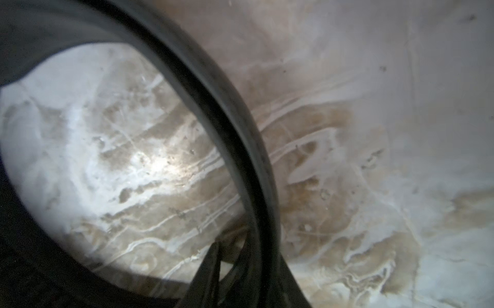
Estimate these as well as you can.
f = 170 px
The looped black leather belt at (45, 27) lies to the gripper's left.
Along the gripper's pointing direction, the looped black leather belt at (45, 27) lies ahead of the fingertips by 14 mm.
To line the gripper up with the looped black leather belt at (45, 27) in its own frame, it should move 74 mm left and 98 mm up.
